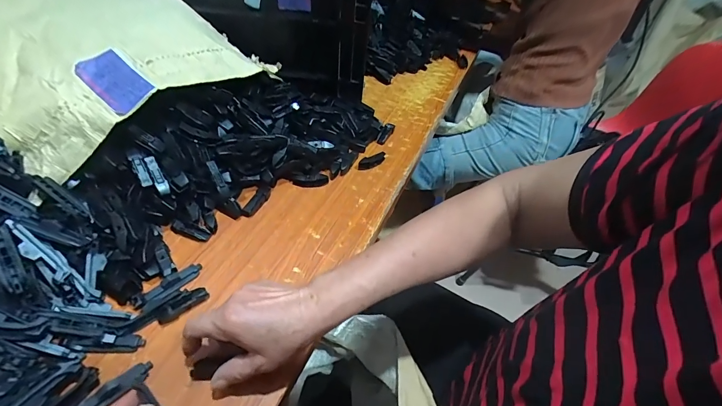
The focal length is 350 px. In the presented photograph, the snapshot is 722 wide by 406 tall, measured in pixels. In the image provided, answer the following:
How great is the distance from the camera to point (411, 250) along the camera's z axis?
0.338 m

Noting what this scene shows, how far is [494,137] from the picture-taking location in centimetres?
78.5

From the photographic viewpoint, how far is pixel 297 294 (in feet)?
1.085

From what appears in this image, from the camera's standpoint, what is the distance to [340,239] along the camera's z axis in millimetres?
469

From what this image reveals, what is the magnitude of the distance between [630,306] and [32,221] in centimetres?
52.6

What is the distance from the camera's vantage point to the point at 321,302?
32.1 centimetres

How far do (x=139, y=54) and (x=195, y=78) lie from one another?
0.070 metres

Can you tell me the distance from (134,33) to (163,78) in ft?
0.288

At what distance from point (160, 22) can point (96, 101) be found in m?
0.158

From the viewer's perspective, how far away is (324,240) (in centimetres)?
46.7

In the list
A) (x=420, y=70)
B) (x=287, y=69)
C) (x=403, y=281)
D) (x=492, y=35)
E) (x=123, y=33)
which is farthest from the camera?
(x=492, y=35)

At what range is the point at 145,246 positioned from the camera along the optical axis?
39.9cm

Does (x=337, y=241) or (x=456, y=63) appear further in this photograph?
(x=456, y=63)

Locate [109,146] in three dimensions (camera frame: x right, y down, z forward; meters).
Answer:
(-0.300, -0.067, 0.413)

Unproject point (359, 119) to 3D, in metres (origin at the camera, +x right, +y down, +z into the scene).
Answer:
(-0.003, -0.148, 0.612)

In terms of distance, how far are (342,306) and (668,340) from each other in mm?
226

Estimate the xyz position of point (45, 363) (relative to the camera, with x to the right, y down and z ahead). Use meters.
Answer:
(-0.287, 0.147, 0.316)

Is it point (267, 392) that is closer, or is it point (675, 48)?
point (267, 392)

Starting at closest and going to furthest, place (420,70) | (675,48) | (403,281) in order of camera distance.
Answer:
(403,281) < (420,70) < (675,48)

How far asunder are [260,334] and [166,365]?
12.8 cm

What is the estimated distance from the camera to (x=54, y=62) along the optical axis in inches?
16.50

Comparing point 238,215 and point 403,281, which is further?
point 238,215

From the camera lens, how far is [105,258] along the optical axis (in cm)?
37.8
